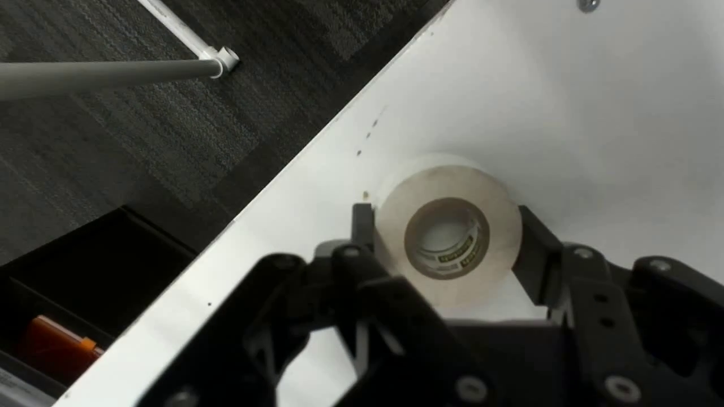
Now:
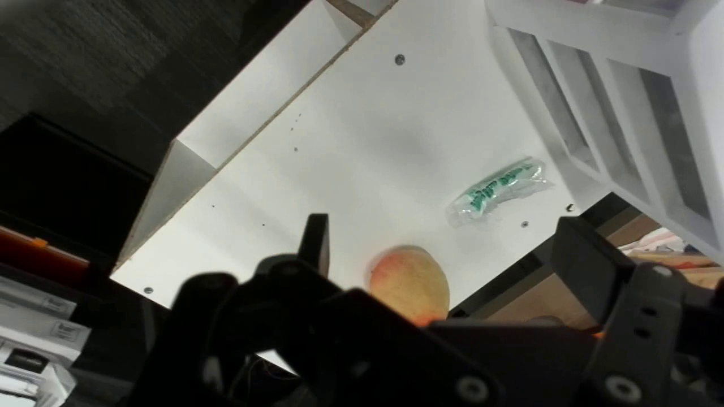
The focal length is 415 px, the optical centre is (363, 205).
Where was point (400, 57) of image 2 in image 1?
[592, 1]
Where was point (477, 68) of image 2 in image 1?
out of view
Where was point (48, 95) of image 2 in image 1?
[142, 189]
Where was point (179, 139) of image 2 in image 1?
[237, 221]
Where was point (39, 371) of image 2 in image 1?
out of view
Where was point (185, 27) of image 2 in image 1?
[275, 120]
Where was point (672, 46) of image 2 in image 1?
out of view
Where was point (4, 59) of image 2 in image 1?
[109, 155]
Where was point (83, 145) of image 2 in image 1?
[166, 239]
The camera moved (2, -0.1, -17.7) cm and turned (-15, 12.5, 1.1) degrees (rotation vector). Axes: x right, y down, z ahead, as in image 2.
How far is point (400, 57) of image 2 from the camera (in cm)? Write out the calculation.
Same point in image 1: (592, 1)
Lens distortion: small
Corrected for the turn = (592, 1) rotated by (15, -12.5, -1.1) degrees = (509, -131)
Shift in y = -131 - 57 = -188 px
Pixels from centre = -131 - 205 = -336 px
Depth = (focal length * move down - pixels from centre * move ahead) / shift = (415 * (-0.1) - (-336) * (-17.7)) / (-188) = (-41.5 - 5947.2) / (-188) = -5988.7 / (-188) = 31.9 cm
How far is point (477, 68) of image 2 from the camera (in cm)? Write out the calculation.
Same point in image 1: out of view, so can't triangulate
Depth ≈ 33.1 cm
